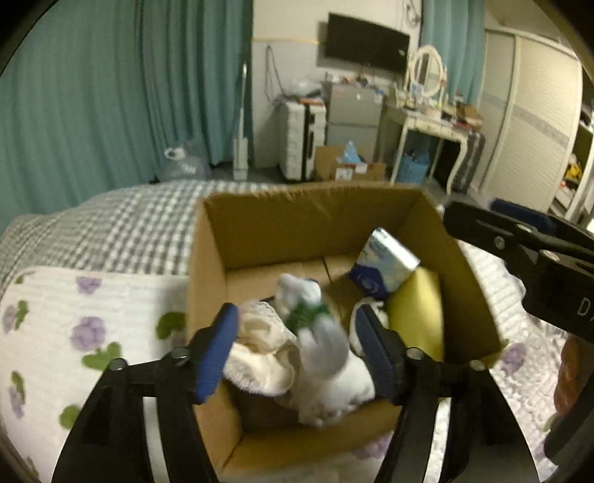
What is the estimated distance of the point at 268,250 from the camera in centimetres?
23.6

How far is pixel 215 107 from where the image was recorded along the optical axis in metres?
1.556

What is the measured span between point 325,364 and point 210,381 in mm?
91

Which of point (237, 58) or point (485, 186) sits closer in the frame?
point (237, 58)

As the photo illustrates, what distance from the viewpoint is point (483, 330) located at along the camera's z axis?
5.37 inches

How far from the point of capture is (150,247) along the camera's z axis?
25.6 cm

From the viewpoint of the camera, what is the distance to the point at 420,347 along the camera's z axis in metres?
0.150

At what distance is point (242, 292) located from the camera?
0.237m

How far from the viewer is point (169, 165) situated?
118.8 centimetres

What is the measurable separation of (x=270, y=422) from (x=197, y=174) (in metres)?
1.424

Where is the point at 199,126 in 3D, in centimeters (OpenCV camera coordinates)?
(-81.9, -106.0, 163.2)

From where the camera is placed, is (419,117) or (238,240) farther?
(419,117)

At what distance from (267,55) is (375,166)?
1212mm

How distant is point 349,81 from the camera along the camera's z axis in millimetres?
1323

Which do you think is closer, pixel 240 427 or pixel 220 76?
pixel 240 427

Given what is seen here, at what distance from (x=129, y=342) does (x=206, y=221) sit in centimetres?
14.8

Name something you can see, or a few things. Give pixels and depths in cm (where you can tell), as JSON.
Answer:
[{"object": "yellow sponge", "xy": [420, 316], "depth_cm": 16.7}, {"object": "tissue pack", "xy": [390, 260], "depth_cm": 20.0}, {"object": "green bow", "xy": [305, 316], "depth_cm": 16.2}, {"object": "cream cloth", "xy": [264, 346], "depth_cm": 14.2}, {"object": "open cardboard box", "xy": [260, 223], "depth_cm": 20.1}, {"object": "floral quilt", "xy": [74, 334]}]

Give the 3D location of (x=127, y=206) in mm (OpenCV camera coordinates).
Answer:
(-286, -75, 311)
